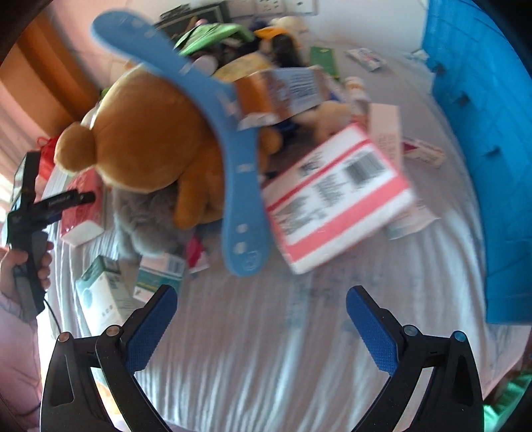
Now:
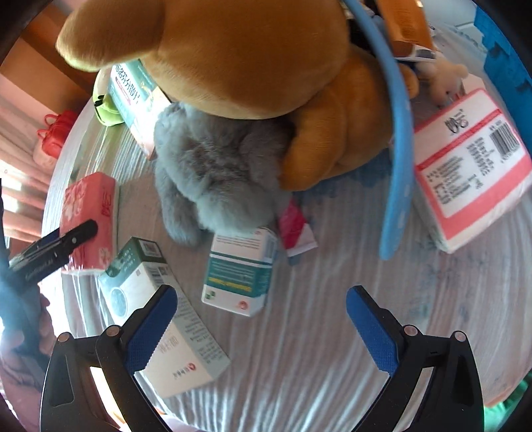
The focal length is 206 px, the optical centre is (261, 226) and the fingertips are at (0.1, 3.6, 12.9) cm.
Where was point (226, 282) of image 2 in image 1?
[145, 284]
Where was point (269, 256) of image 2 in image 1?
[173, 271]
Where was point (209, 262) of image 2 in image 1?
[138, 272]
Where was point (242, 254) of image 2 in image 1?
[156, 268]
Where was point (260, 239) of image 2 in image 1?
[164, 259]
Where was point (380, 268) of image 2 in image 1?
[255, 285]
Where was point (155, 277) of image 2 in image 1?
[111, 282]
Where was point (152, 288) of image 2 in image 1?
[109, 289]
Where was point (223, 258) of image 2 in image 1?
[146, 270]
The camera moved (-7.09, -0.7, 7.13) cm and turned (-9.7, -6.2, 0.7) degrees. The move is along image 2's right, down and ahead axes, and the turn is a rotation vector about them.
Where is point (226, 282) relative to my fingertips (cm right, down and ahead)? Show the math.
Match in image 1: (145, 284)
Lens distortion: too large to triangulate
Depth ≈ 11.9 cm
Right of the camera = (x − centre x) × depth ÷ focal length = (226 − 261) × 11.9 ÷ 206 = -2.0 cm
Down from the camera = (y − centre y) × depth ÷ focal length = (282 − 226) × 11.9 ÷ 206 = 3.2 cm
Offset = (right, down, depth) − fingertips = (-2.0, 3.2, 11.9) − (0.1, 3.6, 12.9) = (-2.1, -0.4, -1.0) cm
Between the fingers? maybe
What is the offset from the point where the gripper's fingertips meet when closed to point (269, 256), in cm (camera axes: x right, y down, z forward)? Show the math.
Match in image 1: (173, 271)
Lens distortion: too large to triangulate
Depth ≈ 12.7 cm
Right of the camera = (x − centre x) × depth ÷ focal length = (269 − 261) × 12.7 ÷ 206 = 0.5 cm
Down from the camera = (y − centre y) × depth ÷ focal length = (256 − 226) × 12.7 ÷ 206 = 1.8 cm
Offset = (right, down, depth) − fingertips = (0.5, 1.8, 12.7) − (0.1, 3.6, 12.9) = (0.4, -1.8, -0.2) cm
Between the fingers? maybe
